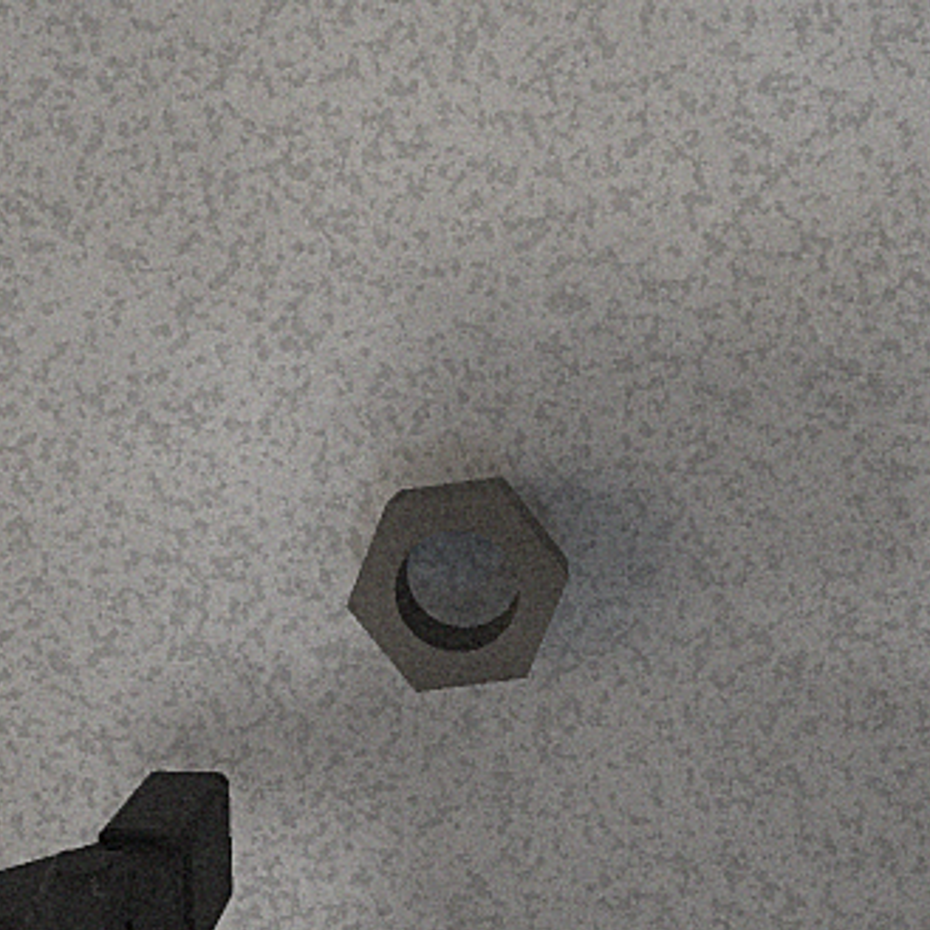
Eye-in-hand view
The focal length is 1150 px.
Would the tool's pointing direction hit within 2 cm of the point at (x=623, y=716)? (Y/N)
N

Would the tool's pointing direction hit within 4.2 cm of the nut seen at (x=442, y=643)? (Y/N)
Y

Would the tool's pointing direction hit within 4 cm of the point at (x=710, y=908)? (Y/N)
N

